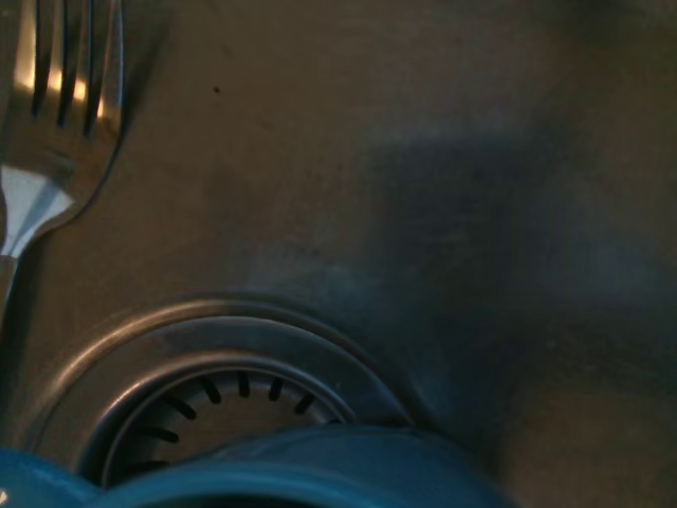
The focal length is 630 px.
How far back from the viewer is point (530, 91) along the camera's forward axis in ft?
0.480

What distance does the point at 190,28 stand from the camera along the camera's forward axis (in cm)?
14.9

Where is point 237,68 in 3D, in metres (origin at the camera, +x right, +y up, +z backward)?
(-0.026, 0.044, -0.149)

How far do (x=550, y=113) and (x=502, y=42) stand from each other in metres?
0.019

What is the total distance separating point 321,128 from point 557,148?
55 mm

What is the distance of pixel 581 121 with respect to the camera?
147 mm

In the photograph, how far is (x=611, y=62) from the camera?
14.5cm

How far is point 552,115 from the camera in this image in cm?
14.7

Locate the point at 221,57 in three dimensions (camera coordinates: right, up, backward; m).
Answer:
(-0.029, 0.047, -0.149)

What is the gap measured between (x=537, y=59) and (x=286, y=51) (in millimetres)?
58

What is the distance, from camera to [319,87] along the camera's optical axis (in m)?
0.149

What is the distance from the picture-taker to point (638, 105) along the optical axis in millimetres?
146

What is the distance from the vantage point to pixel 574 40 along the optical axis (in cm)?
14.5

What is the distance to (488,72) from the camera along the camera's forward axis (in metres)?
0.146

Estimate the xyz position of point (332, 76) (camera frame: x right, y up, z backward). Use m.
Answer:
(-0.003, 0.042, -0.148)
